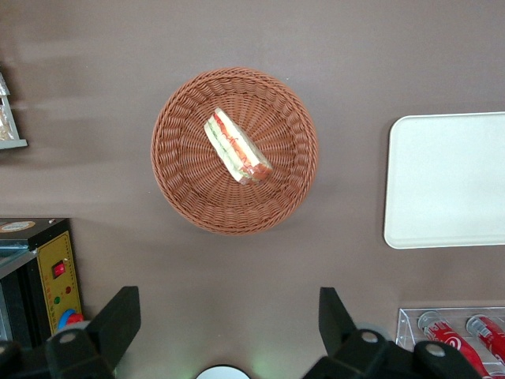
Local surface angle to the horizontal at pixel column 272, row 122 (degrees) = 2
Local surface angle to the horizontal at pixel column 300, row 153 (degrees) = 59
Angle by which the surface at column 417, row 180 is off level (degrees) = 0
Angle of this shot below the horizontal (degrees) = 77
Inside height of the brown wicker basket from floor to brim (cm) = 4.6
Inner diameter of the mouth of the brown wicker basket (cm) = 27.2
